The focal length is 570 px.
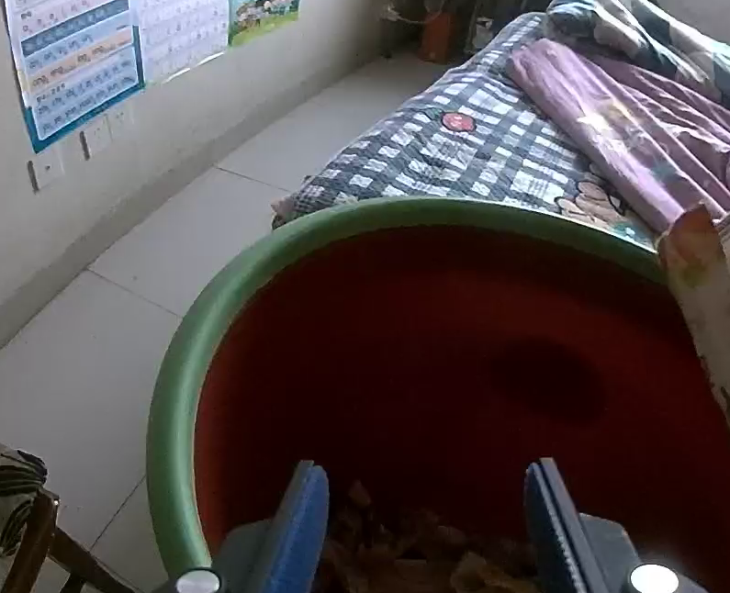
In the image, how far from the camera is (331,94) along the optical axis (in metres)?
2.260

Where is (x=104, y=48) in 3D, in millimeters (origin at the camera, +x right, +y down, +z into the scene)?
(-666, -625, 1218)

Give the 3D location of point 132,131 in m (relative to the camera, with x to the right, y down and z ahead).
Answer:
(-0.652, -0.460, 1.437)

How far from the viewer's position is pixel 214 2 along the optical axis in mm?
1499

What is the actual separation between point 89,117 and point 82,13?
27.8 cm

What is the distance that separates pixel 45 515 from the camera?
538mm

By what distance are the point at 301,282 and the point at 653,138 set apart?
1.212 m

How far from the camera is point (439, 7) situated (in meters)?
2.514

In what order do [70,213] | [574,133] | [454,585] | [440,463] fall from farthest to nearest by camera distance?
[70,213] → [574,133] → [440,463] → [454,585]

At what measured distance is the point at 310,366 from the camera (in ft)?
0.799

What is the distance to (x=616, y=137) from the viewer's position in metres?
1.130

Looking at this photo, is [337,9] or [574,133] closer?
[574,133]

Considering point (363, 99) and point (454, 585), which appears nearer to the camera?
point (454, 585)

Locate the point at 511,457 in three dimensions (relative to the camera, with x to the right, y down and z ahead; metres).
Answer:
(0.082, 0.091, 0.305)

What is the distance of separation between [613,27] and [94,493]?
1788 millimetres

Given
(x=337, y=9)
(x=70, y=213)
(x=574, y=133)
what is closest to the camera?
(x=574, y=133)

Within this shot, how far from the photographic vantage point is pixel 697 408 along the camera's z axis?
22.6cm

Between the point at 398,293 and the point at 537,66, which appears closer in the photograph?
the point at 398,293

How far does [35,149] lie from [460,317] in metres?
1.275

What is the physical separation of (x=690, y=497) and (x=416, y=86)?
2.383 m

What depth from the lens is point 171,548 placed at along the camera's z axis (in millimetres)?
121

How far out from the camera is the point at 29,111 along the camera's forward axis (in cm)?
109.4

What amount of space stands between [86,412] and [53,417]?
0.084 meters
